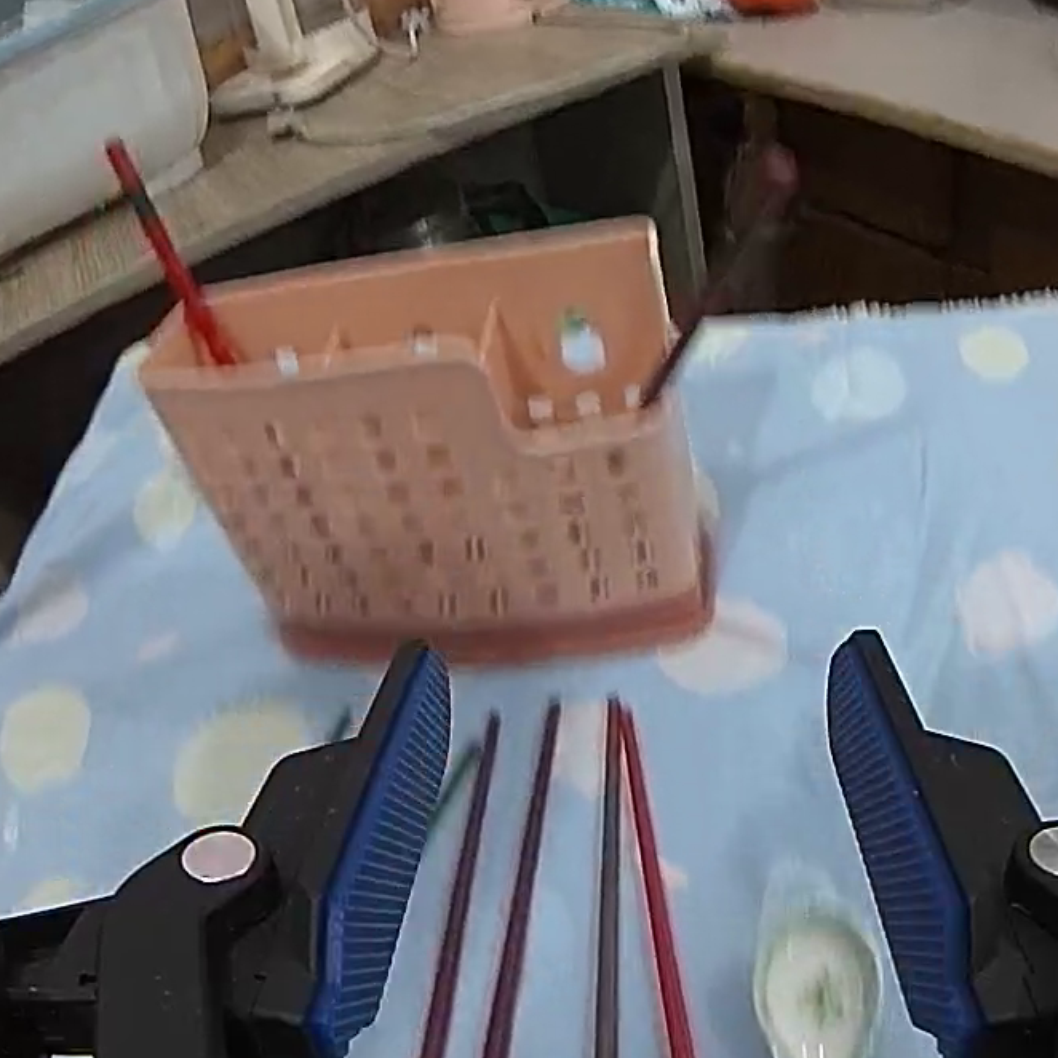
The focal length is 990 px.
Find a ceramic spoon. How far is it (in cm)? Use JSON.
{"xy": [812, 966], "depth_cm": 25.2}
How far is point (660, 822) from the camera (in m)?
0.311
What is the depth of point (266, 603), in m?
0.387
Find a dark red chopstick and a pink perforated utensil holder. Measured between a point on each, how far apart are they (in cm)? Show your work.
Dark red chopstick: pixel (467, 865), depth ~ 30.5 cm
Pink perforated utensil holder: pixel (422, 446), depth ~ 31.7 cm
Difference across the image ~ 14.1 cm
Depth difference = 31.7 - 30.5 = 1.2 cm
Straight-line distance = sqrt(difference across the image**2 + depth difference**2) = sqrt(14.1**2 + 1.2**2) = 14.2 cm
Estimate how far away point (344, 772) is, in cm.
9.2
